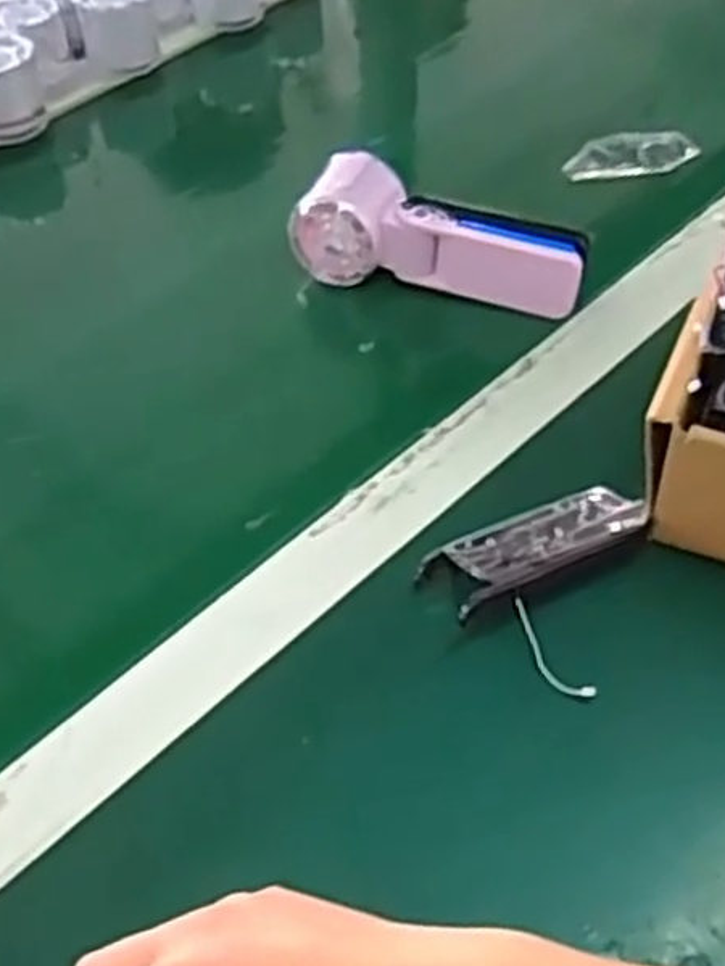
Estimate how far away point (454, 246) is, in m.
0.604
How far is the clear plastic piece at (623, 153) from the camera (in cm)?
72.5
